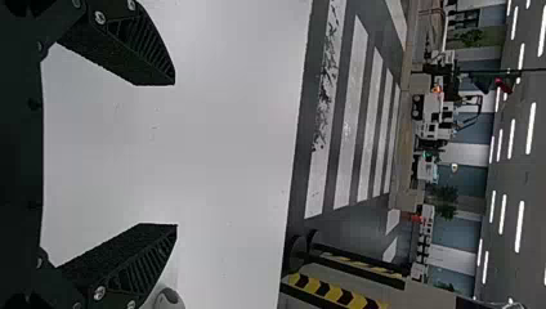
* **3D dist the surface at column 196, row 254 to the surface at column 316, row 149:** 2.24 meters
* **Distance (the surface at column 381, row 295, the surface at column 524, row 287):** 5.81 meters
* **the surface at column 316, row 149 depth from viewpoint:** 2.63 meters
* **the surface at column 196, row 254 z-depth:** 0.45 meters
